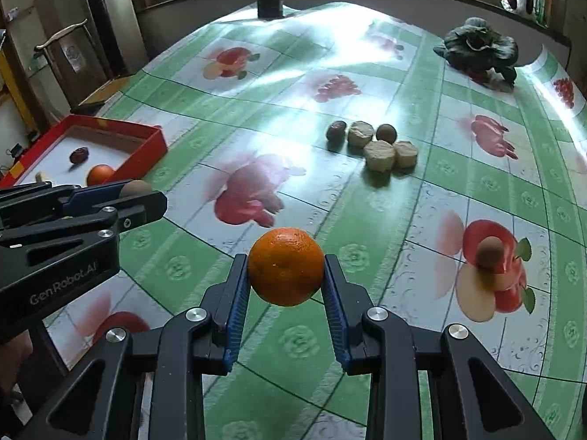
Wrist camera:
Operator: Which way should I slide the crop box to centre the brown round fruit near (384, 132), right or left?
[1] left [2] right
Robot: [2] right
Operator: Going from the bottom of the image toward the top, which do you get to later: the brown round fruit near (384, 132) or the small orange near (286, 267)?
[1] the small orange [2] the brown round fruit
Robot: [2] the brown round fruit
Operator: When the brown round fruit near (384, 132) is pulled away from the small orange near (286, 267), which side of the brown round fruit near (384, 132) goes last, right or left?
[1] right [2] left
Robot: [2] left
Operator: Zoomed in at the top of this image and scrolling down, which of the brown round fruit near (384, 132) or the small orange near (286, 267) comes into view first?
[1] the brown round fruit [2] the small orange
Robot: [1] the brown round fruit
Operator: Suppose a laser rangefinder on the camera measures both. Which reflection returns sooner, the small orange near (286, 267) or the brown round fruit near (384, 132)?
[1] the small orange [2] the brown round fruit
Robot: [1] the small orange
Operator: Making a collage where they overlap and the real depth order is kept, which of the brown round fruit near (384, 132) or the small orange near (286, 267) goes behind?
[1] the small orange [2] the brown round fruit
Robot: [2] the brown round fruit
